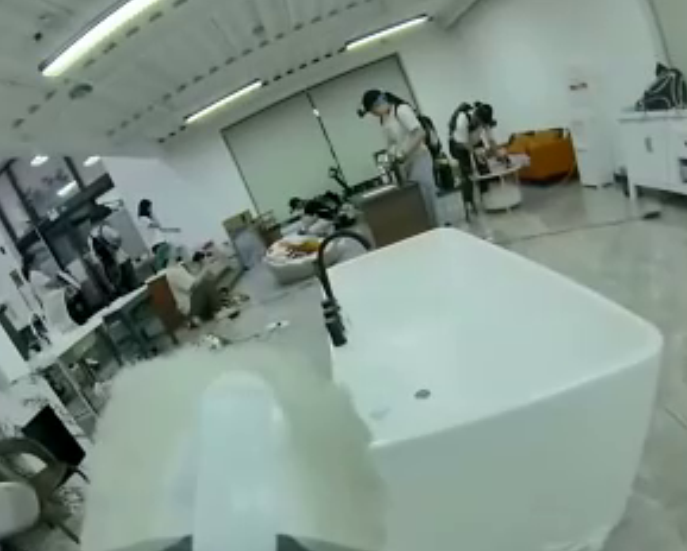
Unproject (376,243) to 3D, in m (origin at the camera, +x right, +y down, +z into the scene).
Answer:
(0.260, -0.250, 2.933)

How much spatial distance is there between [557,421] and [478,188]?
4.154m

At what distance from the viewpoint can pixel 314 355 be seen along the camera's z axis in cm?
236.8

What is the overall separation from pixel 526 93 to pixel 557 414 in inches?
213.99

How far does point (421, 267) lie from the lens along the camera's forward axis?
198.3cm

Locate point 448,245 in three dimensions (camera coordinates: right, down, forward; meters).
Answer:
(0.528, -0.156, 1.910)

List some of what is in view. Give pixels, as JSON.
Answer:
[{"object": "pale handle", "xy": [234, 535]}, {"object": "bathtub", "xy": [512, 374]}]

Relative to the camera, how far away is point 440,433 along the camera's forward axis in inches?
26.01

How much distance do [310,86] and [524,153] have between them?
3.443 metres

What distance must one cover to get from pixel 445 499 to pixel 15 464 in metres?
2.094

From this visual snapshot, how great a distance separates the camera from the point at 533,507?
0.742 meters

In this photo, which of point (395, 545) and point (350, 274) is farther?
point (350, 274)

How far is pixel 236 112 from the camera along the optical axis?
604.4cm

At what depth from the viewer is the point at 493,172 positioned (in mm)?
4308

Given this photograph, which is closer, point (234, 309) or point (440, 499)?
point (440, 499)

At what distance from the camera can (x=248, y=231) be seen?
640.9 cm

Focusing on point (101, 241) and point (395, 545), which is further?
point (101, 241)

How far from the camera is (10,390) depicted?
1309 mm
